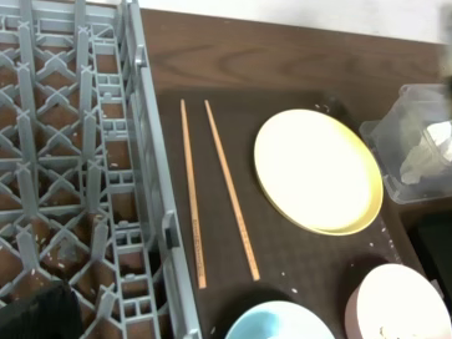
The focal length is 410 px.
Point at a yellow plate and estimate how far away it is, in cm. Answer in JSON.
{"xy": [318, 172], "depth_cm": 53.9}
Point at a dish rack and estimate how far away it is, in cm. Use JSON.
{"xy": [16, 192], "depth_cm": 37.9}
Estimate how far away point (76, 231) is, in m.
0.382
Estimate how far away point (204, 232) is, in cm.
43.6
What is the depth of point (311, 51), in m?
0.683
